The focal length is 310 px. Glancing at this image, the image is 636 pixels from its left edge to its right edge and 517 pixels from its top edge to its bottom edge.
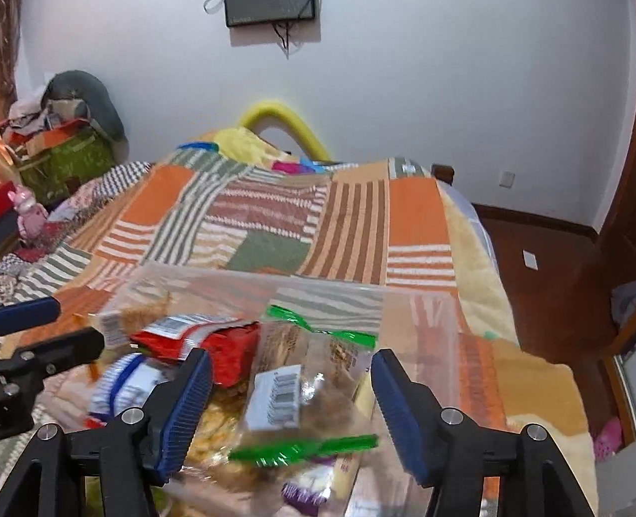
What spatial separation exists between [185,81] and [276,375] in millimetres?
1543

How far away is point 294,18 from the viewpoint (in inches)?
39.08

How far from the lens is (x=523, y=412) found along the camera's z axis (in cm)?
16.9

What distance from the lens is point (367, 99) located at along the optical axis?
1.258m

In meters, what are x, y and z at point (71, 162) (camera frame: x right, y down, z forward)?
(-1.186, -0.507, 1.115)

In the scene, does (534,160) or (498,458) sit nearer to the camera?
(498,458)

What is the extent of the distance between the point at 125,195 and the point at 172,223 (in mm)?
197

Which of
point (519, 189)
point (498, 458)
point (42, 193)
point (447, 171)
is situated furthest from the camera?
point (519, 189)

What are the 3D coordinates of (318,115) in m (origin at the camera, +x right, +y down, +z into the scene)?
(0.014, -0.658, 1.329)

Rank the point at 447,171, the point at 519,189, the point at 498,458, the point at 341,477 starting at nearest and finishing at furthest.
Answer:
the point at 498,458 < the point at 341,477 < the point at 447,171 < the point at 519,189

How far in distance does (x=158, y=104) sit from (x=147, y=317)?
1.531m

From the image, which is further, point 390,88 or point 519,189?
point 519,189

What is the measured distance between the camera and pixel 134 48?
108.9cm

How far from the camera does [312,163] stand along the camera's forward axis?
759mm

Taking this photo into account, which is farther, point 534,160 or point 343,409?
point 534,160

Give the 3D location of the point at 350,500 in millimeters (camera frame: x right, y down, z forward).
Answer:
(23, 142, 143)

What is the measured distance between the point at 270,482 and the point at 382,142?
144.9 centimetres

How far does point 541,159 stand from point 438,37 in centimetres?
81.3

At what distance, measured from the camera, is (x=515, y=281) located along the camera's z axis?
1.140 m

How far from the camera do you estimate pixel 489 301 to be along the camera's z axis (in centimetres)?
37.3

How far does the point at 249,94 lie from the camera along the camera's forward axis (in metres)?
1.277

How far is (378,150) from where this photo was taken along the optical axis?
55.34 inches

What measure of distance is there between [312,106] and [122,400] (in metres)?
1.396
